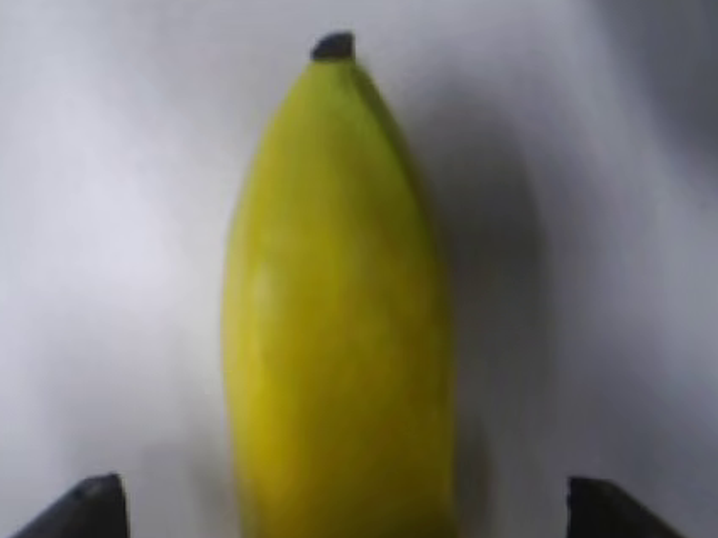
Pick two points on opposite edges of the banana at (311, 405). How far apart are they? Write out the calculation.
True size ≈ 3.2 cm
Edge pixels: (231, 417), (454, 386)
Size in pixels = √((454 − 231)² + (417 − 386)²) = 225 px
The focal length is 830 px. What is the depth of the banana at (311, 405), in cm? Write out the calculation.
Distance from the camera = focal length × true size / size in pixels = 830 × 3.2 / 225 = 11.8 cm
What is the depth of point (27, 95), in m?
0.136
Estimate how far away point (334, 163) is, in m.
0.107
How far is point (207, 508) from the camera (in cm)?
15.4
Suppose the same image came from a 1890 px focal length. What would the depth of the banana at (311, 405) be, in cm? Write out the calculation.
Distance from the camera = focal length × true size / size in pixels = 1890 × 3.2 / 225 = 26.9 cm
